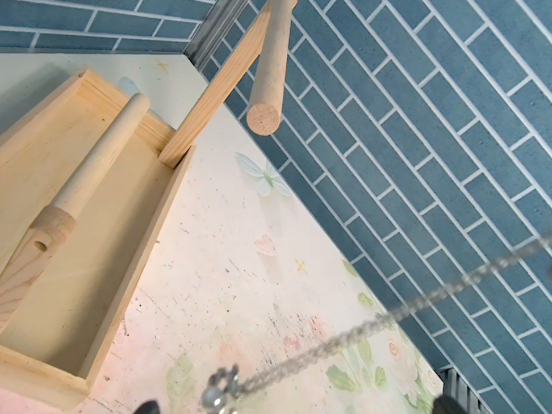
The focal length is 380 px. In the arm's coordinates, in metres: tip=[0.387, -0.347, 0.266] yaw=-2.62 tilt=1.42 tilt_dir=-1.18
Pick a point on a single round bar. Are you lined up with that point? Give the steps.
Single round bar: at (271, 58)
Where the gripper would land if lowered straight down: below the image
Offset right in the image ≈ -0.018 m
Offset up in the image ≈ 0.191 m
Image right, in the arm's axes = (cos(yaw), sin(yaw)) = (cos(-2.62), sin(-2.62)) = (-0.867, -0.498)
Image up, in the arm's axes = (-sin(yaw), cos(yaw)) = (0.498, -0.867)
Move = offset right * image right + offset up * image up = -0.018 * (-0.867, -0.498) + 0.191 * (0.498, -0.867) = (0.111, -0.157) m
Target = tip + move = (0.387, -0.347) + (0.111, -0.157) = (0.498, -0.504) m
Distance to move = sqrt(0.111^2 + (-0.157)^2) = 0.192 m
Lined up (within 0.02 m)? 0.192 >= 0.02, so no
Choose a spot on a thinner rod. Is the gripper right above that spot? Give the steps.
Thinner rod: at (100, 157)
Where the gripper would land if lowered straight down: below the image
Offset right in the image ≈ -0.070 m
Offset up in the image ≈ 0.151 m
Image right, in the arm's axes = (cos(yaw), sin(yaw)) = (cos(-2.62), sin(-2.62)) = (-0.867, -0.498)
Image up, in the arm's axes = (-sin(yaw), cos(yaw)) = (0.498, -0.867)
Move = offset right * image right + offset up * image up = -0.070 * (-0.867, -0.498) + 0.151 * (0.498, -0.867) = (0.136, -0.096) m
Target = tip + move = (0.387, -0.347) + (0.136, -0.096) = (0.523, -0.443) m
Distance to move = sqrt(0.136^2 + (-0.096)^2) = 0.166 m
Lined up (within 0.02 m)? 0.166 >= 0.02, so no
